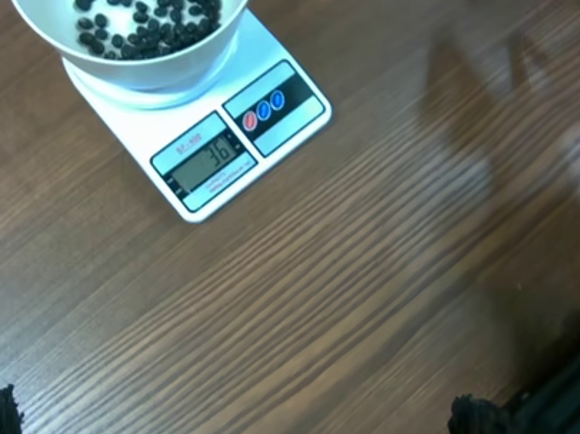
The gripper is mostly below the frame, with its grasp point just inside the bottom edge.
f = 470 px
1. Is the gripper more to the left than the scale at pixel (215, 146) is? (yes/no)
No
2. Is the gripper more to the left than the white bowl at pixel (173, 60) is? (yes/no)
No
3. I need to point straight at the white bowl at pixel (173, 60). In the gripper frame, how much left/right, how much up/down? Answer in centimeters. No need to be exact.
Left by 5 cm, up by 5 cm
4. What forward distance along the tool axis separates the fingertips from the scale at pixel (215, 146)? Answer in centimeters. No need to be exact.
29 cm
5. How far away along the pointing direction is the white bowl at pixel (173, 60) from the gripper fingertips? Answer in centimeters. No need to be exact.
24 cm
